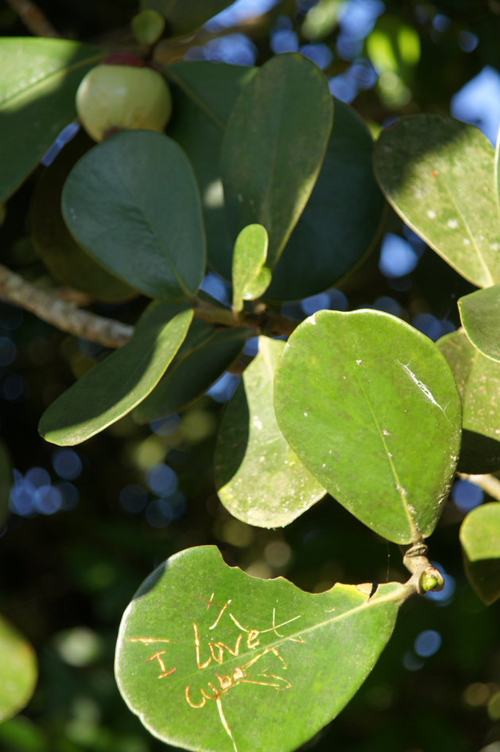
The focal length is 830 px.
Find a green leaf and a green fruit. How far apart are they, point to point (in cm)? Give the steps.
Green leaf: at (371, 417), depth ~ 32.8 cm
Green fruit: at (122, 100), depth ~ 52.3 cm
Offset in the image plane ~ 23.0 cm
Depth offset = 52.3 - 32.8 = 19.5 cm
Straight-line distance = sqrt(offset in the image plane**2 + depth offset**2) = sqrt(23.0**2 + 19.5**2) = 30.2 cm
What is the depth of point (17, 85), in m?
0.557
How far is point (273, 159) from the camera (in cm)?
42.7
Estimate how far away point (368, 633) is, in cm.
32.2
